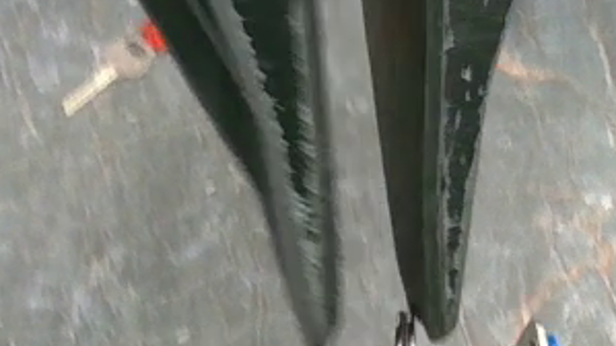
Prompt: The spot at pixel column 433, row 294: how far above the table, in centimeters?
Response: 22.9 centimetres

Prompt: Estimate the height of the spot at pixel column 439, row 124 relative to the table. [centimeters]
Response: 25.0 centimetres

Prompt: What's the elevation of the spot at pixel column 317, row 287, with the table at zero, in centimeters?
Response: 23.6 centimetres

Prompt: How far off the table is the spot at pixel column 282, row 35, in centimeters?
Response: 26.3 centimetres

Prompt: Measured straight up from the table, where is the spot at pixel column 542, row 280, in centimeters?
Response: 0.0 centimetres

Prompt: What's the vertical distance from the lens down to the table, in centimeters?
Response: 35.1 centimetres

